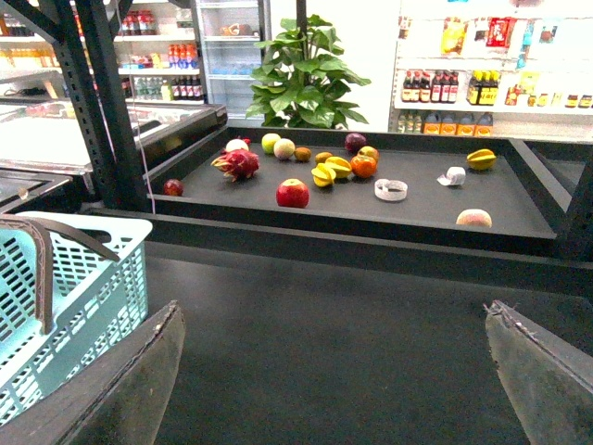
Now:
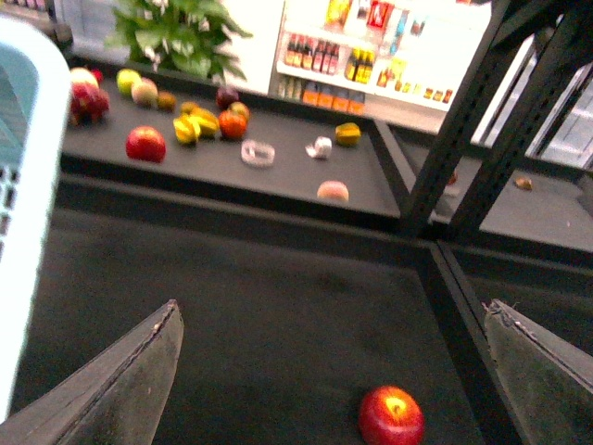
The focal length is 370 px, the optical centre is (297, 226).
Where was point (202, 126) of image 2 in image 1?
[336, 171]
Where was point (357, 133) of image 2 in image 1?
[492, 157]
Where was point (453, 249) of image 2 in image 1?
out of view
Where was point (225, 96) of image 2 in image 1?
[354, 142]
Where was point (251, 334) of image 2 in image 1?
[408, 359]
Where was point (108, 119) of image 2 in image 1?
[258, 174]
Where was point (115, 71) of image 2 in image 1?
[260, 136]
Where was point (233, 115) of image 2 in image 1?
[363, 158]
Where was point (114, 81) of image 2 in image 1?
[259, 143]
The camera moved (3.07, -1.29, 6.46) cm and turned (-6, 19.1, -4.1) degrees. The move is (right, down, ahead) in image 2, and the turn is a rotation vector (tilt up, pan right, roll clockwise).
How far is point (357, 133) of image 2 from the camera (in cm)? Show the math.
Same point in image 1: (492, 157)
Lens distortion: small
With the camera's turn undone = (492, 157) rotated by (6, -19.1, 4.1) degrees = (361, 134)
Shift in x = 361 - 357 = 4 px, too small to triangulate
Depth by eye: about 133.7 cm
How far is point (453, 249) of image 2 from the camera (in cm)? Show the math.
Same point in image 1: out of view, so can't triangulate
Depth by eye: about 81.6 cm
